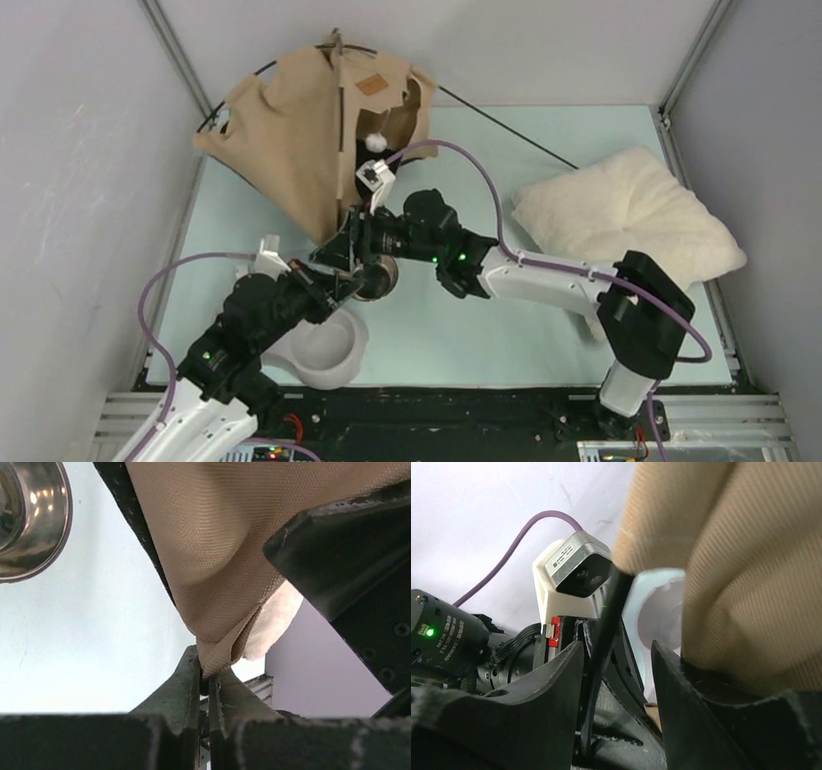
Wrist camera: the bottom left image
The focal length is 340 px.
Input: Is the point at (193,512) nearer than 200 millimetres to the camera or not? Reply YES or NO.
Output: YES.
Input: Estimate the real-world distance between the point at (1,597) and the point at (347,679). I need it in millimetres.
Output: 756 millimetres.
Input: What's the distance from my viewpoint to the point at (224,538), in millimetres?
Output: 105 millimetres.
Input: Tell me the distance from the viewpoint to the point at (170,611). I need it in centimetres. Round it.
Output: 45 centimetres.
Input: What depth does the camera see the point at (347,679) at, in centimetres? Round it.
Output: 80 centimetres.
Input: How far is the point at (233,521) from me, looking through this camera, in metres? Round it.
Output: 0.10 metres.
